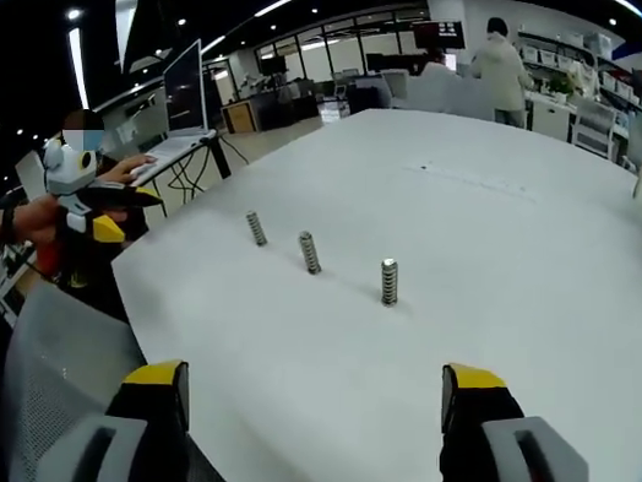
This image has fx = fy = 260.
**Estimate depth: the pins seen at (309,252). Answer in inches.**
12.0 in

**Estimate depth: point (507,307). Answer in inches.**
8.8 in

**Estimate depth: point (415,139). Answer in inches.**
26.8 in

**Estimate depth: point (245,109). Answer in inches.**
178.7 in

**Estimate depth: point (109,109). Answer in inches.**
146.0 in

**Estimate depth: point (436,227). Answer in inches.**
13.9 in

